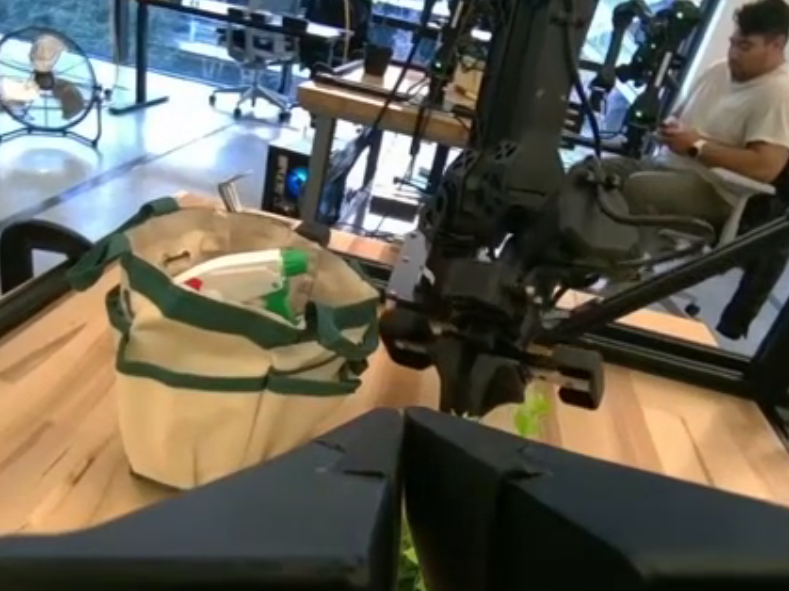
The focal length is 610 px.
What's the left-right separation from the fingertips to the bag at pixel <236, 375>?
1: left: 3 inches
2: right: 3 inches
Answer: 1: left: 3 inches
Forward gap along the gripper's pointing direction between gripper tips and the bag at pixel <236, 375>?
1: 6 inches
2: 9 inches
3: 4 inches
4: 2 inches
Answer: 2: 9 inches
